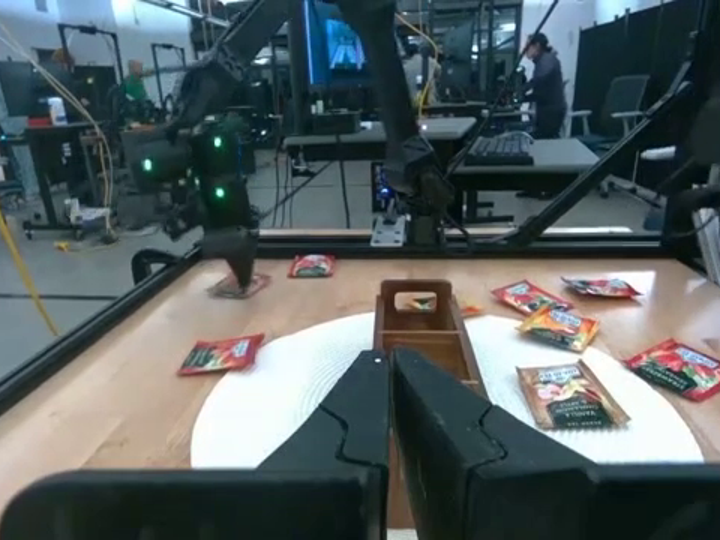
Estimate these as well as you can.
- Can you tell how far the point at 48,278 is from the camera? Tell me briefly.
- 313.1 cm from the camera.
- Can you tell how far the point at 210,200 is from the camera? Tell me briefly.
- 57.1 cm from the camera.
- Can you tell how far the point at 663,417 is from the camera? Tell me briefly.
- 36.7 cm from the camera.
